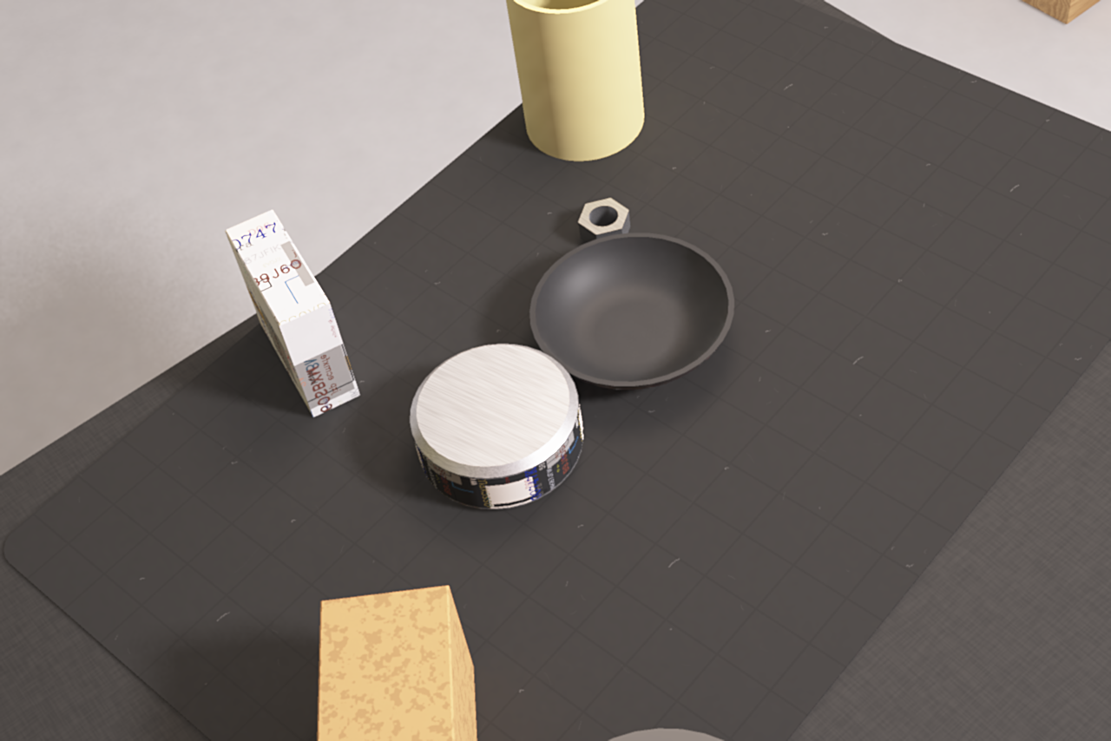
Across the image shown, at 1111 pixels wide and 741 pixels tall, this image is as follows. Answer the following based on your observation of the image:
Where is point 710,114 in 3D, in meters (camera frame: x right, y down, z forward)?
(0.094, -0.156, 0.947)

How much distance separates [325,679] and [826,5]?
1.894ft

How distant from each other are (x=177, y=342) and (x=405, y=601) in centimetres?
126.0

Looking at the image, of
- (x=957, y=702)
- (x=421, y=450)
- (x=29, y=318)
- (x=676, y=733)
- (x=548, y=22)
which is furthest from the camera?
(x=29, y=318)

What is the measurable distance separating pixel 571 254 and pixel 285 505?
0.672ft

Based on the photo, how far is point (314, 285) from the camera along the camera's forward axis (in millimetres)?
785

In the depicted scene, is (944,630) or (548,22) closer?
(944,630)

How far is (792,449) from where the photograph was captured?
78.3 centimetres

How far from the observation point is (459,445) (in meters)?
0.762

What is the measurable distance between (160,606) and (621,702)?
0.234m

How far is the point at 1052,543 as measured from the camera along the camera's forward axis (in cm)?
73.4

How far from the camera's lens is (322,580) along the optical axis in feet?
2.503

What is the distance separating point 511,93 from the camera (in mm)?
2078

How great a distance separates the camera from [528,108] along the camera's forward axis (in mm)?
925

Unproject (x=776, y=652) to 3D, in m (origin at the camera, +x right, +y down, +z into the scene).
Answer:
(0.101, 0.129, 0.711)

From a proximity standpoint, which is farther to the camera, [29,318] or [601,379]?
[29,318]

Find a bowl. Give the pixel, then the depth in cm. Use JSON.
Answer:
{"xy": [632, 310], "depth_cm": 84.8}

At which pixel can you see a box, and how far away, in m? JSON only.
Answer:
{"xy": [293, 312], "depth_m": 0.775}

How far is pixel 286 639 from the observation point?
0.744 metres
